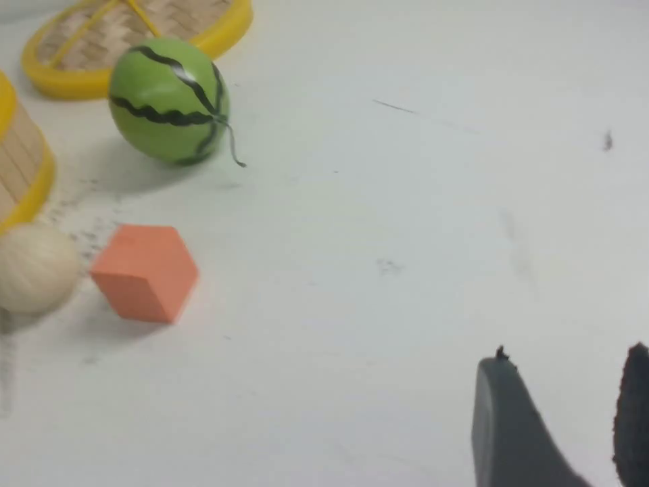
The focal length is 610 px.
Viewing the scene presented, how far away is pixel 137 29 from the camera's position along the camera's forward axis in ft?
1.75

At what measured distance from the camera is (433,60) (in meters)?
0.46

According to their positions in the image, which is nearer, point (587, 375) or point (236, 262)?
point (587, 375)

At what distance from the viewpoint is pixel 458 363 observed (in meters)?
0.27

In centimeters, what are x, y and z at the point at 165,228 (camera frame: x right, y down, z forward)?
(-8.3, -0.8, 32.2)

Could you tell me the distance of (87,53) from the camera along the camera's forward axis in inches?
21.02

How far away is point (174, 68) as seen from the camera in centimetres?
37.7

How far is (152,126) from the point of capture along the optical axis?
0.38 metres

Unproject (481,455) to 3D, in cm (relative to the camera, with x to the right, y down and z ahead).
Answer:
(2.3, 3.1, 9.0)

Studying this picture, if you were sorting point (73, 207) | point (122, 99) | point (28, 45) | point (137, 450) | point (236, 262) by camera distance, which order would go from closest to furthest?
1. point (137, 450)
2. point (236, 262)
3. point (122, 99)
4. point (73, 207)
5. point (28, 45)

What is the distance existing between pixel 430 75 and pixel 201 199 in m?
0.19

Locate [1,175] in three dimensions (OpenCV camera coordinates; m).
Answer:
(-0.204, -0.043, 0.390)

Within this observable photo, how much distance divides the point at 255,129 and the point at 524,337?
250 millimetres

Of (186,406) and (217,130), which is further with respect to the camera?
(217,130)

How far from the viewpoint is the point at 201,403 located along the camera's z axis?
0.28 meters

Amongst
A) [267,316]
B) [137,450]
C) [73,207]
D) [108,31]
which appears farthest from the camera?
[108,31]

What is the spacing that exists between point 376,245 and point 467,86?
0.16 m

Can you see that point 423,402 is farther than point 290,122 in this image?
No

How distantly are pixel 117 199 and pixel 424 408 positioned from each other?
25.8cm

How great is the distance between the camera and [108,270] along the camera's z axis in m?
0.31

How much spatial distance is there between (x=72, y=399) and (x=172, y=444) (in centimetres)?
6.5

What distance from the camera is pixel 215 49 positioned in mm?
529

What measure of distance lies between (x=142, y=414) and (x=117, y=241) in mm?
92
